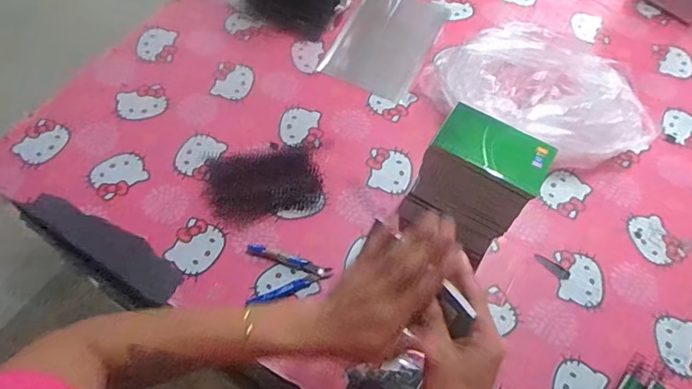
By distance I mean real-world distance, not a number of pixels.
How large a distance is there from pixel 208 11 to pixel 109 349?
0.73 metres

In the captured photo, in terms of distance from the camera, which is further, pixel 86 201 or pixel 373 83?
pixel 373 83

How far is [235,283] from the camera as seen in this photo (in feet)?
2.25

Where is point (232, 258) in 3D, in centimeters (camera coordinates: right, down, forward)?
(-16.4, 9.2, 70.3)

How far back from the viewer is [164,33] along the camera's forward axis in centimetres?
91.6

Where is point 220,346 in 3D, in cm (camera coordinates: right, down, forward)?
(-11.7, 14.1, 45.1)

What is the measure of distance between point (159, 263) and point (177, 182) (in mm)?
132

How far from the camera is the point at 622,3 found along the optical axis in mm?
1018

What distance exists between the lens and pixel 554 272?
2.344 ft

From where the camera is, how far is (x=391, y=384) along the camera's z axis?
63.4 cm

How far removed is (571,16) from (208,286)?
2.819ft

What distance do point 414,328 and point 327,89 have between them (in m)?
0.53

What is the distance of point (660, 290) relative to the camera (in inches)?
28.24

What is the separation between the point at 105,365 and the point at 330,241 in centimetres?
36.0

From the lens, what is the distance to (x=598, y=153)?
2.530 ft

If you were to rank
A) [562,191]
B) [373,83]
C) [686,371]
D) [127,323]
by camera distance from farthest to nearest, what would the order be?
[373,83] → [562,191] → [686,371] → [127,323]

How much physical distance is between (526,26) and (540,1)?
0.762ft

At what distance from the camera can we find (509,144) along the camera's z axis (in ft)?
1.88

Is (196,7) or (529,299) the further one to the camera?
(196,7)

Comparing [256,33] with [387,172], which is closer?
[387,172]

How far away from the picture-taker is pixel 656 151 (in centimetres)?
83.8

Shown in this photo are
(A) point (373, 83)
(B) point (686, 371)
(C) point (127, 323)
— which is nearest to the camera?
(C) point (127, 323)

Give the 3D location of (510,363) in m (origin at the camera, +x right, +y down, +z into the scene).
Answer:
(0.222, 0.228, 0.653)
